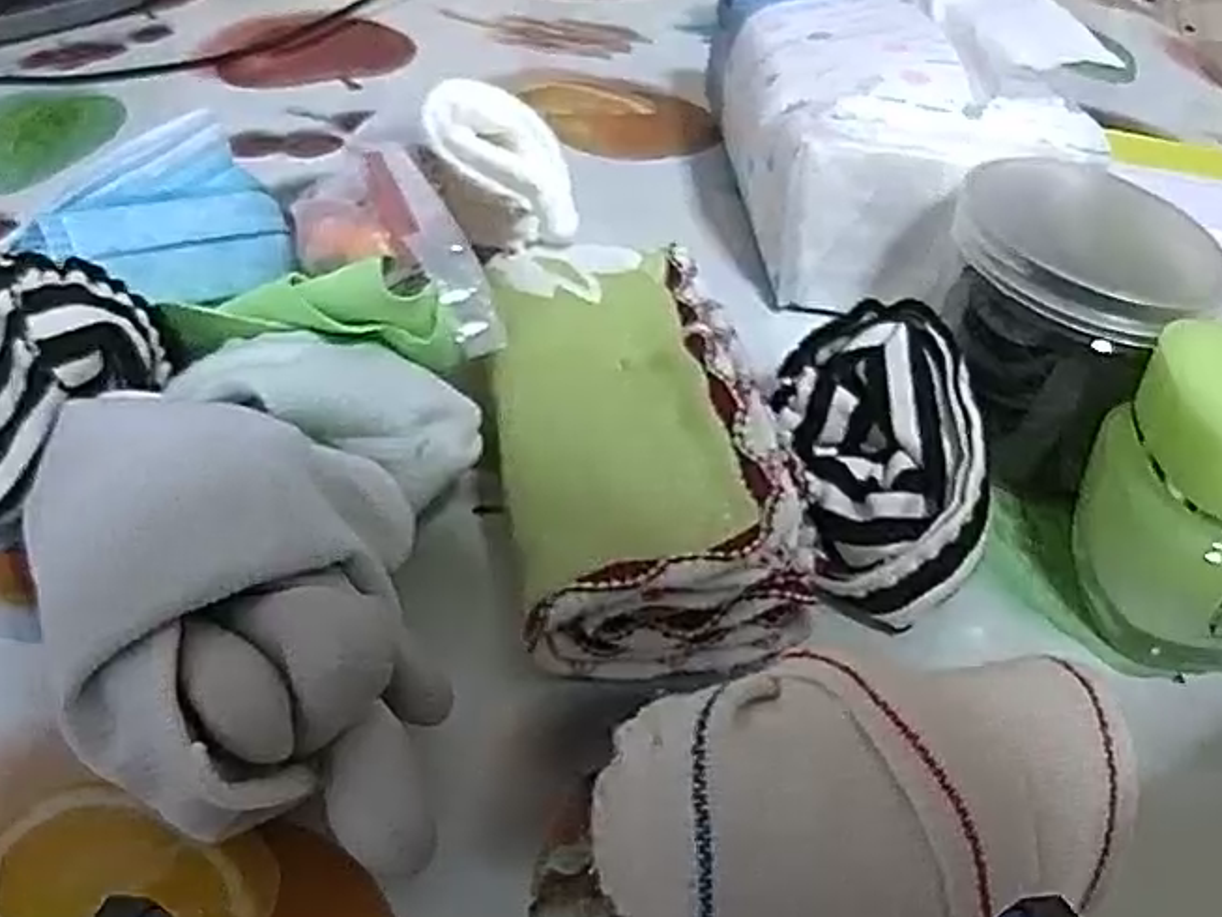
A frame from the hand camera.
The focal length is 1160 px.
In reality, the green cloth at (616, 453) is four centimetres wide.
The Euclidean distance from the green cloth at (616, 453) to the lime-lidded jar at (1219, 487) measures eleven centimetres.
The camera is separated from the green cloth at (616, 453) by twenty-one centimetres.
